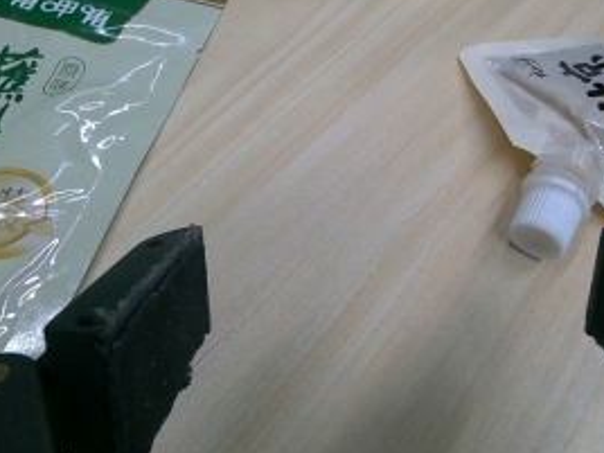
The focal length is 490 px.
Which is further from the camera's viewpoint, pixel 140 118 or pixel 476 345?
pixel 140 118

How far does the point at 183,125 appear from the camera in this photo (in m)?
0.167

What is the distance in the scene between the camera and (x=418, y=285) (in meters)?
0.138

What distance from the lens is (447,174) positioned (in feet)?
0.514

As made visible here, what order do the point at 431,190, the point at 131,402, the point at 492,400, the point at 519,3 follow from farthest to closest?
1. the point at 519,3
2. the point at 431,190
3. the point at 492,400
4. the point at 131,402

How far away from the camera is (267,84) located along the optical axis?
0.176 metres

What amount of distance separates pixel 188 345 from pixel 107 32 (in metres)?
0.139

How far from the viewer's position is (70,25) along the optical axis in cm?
18.1

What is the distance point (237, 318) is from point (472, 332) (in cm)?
6.4

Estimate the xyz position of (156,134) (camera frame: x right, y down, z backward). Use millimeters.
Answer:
(-46, -30, -164)

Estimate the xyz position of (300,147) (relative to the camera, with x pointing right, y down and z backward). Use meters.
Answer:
(0.000, -0.026, -0.162)

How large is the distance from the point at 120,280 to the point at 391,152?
107mm

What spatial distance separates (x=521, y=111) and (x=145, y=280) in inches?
5.29

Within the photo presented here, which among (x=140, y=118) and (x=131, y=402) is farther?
(x=140, y=118)

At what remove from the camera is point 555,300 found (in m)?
0.134

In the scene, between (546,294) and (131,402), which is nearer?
(131,402)

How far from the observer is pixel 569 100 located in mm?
155

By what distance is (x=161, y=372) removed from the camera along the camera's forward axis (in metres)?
0.078

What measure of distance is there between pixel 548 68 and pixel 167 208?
5.62 inches

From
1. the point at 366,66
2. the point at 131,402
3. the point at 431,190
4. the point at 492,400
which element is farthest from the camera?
the point at 366,66

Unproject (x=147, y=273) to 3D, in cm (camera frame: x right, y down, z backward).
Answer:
(-2.4, 0.7, -7.9)

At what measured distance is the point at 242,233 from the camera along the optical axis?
0.147 meters
